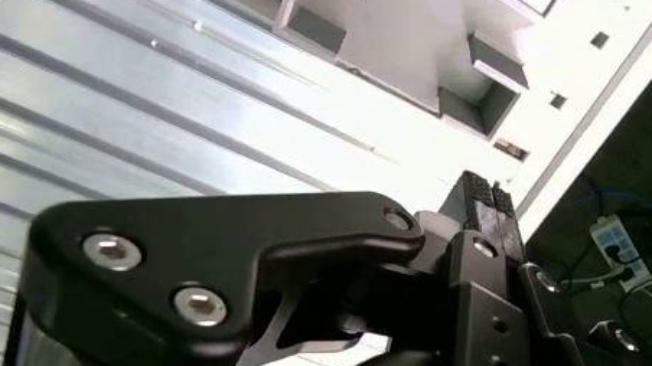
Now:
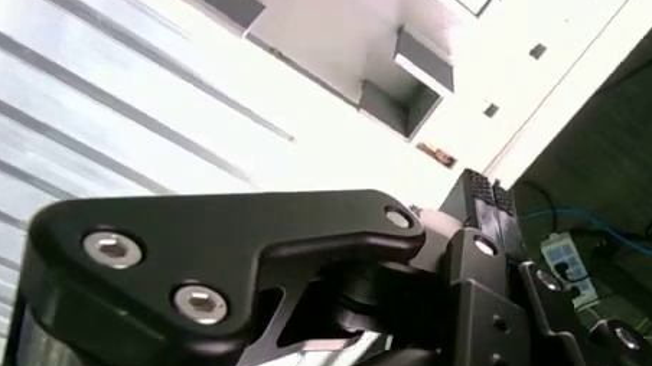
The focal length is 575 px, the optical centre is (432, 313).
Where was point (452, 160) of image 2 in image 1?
[523, 153]
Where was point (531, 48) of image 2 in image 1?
[593, 37]
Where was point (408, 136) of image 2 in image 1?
[488, 134]
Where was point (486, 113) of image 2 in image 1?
[553, 104]
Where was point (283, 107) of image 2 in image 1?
[365, 121]
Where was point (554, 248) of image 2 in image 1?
[604, 232]
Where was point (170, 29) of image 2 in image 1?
[262, 63]
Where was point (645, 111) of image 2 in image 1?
out of view
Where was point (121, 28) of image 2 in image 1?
[219, 68]
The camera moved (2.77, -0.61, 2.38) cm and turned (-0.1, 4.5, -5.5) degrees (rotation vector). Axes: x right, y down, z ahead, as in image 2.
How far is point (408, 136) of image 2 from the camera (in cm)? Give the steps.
Match in image 1: (488, 134)
Lens distortion: small
Corrected for the turn = (488, 134) rotated by (0.1, -4.5, 5.5) degrees = (460, 138)
Shift in x = 460 − 408 = 52 px
Pixels from centre = 460 − 432 = 28 px
Depth = (focal length × move right − pixels from centre × move ahead) / shift = (575 × 2.77 − 28 × 2.38) / 52 = (1592.75 − 66.64) / 52 = 1526.11 / 52 = 29.3 cm
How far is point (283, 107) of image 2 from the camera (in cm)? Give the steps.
Match in image 1: (365, 121)
Lens distortion: small
Corrected for the turn = (365, 121) rotated by (0.1, -4.5, 5.5) degrees = (338, 110)
Shift in x = 338 − 283 = 55 px
Pixels from centre = 338 − 432 = -94 px
Depth = (focal length × move right − pixels from centre × move ahead) / shift = (575 × 2.77 − (-94) × 2.38) / 55 = (1592.75 − (-223.72)) / 55 = 1816.47 / 55 = 33.0 cm
